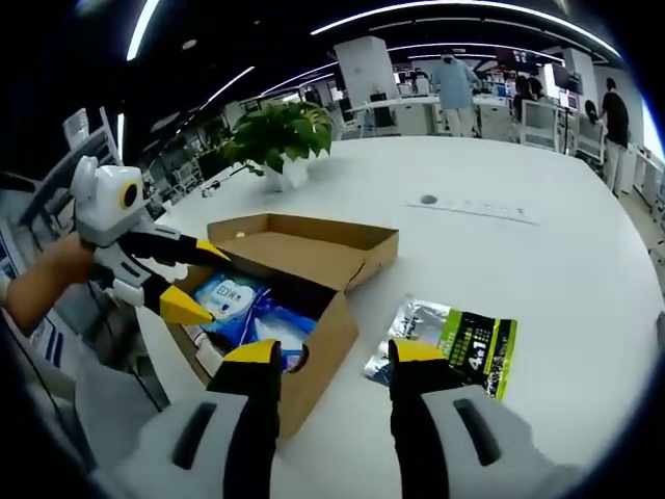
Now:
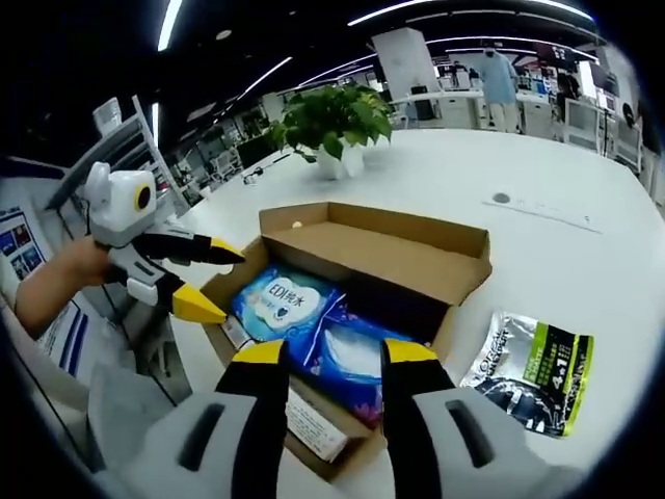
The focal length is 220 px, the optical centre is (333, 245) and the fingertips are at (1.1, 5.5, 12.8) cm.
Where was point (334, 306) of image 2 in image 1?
[261, 299]
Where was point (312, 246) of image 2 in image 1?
[249, 253]
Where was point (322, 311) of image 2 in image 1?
[252, 303]
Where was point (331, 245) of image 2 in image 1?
[266, 251]
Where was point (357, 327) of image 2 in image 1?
[279, 314]
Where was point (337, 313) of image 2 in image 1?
[263, 304]
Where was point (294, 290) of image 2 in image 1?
[235, 289]
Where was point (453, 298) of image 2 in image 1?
[341, 286]
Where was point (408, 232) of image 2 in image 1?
[331, 236]
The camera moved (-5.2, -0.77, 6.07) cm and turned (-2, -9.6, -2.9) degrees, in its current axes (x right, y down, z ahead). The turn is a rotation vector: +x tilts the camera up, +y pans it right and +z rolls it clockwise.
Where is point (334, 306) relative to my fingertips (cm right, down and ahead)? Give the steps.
Same point in image 1: (261, 299)
Lens distortion: too large to triangulate
Estimated depth ≈ 22.4 cm
Right of the camera ≈ 0.1 cm
Down from the camera ≈ 6.4 cm
Offset = (right, down, depth) - fingertips = (0.1, 6.4, 22.4) - (1.1, 5.5, 12.8) = (-1.0, 0.9, 9.6) cm
Between the fingers? no
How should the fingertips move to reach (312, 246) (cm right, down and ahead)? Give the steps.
Same point in image 1: (249, 253)
Lens distortion: too large to triangulate
Estimated depth ≈ 27.3 cm
Right of the camera = (x - centre x) · depth / focal length = (312 - 333) · 27.3 / 220 = -2.6 cm
Down from the camera = (y - centre y) · depth / focal length = (246 - 245) · 27.3 / 220 = 0.1 cm
Offset = (right, down, depth) - fingertips = (-2.6, 0.1, 27.3) - (1.1, 5.5, 12.8) = (-3.7, -5.4, 14.5) cm
Between the fingers? no
